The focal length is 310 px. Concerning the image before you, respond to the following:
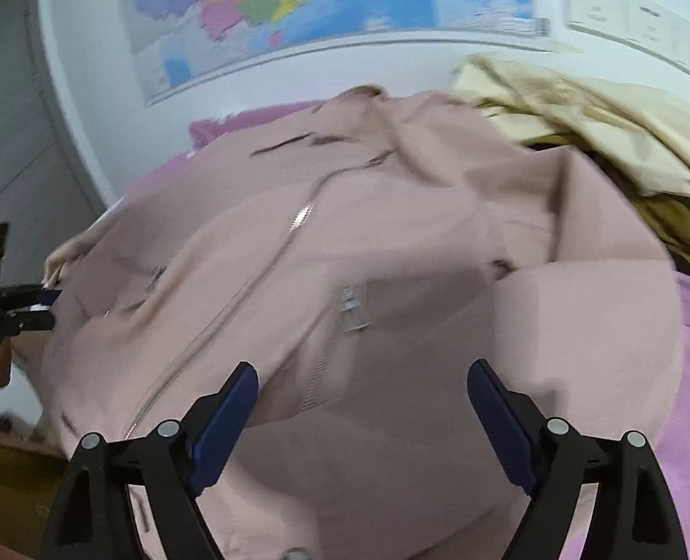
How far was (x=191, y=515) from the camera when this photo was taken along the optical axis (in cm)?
4.1

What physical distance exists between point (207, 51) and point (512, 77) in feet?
1.790

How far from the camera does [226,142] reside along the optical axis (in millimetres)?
396

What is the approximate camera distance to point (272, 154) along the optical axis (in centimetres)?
33.4

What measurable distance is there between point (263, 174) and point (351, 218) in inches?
5.64

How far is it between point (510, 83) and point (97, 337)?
42.7cm

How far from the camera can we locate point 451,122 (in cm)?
23.4

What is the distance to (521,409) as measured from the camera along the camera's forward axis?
70mm

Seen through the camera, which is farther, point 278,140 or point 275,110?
point 275,110

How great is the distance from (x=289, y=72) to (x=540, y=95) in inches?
14.99

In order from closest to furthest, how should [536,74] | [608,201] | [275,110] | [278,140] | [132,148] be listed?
[608,201] → [536,74] → [278,140] → [275,110] → [132,148]

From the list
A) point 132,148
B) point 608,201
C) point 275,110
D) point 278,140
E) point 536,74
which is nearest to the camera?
point 608,201

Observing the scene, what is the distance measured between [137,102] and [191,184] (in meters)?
0.629

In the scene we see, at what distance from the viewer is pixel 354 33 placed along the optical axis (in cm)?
32.5

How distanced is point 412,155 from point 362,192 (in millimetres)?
58

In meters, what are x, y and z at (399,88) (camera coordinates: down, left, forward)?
(-0.263, -0.070, 0.359)

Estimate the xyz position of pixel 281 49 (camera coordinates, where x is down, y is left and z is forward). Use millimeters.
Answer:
(-369, 106, 385)

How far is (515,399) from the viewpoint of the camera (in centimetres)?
7.4

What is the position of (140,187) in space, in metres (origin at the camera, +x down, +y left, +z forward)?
(-0.179, 0.392, 0.475)

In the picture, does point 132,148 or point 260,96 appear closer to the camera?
point 260,96

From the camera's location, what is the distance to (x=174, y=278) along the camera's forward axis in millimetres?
229

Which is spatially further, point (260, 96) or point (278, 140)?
point (260, 96)

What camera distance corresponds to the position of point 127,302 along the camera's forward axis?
239 millimetres
